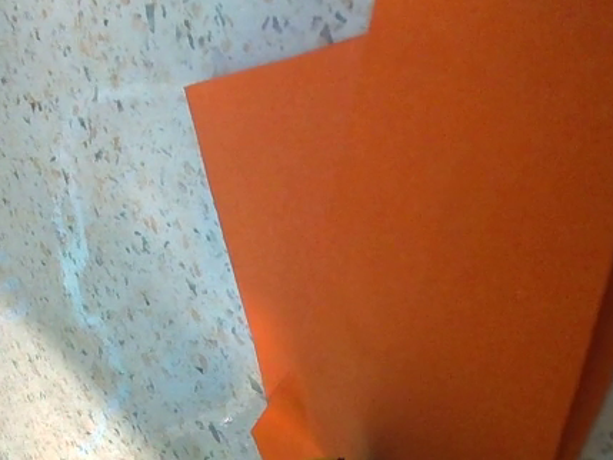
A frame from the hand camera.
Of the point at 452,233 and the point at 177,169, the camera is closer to the point at 452,233.
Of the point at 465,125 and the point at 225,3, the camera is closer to the point at 465,125.
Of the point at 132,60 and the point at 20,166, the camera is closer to the point at 132,60.
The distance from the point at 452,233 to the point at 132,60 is 0.071 meters.
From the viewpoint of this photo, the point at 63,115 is 0.135 meters away.
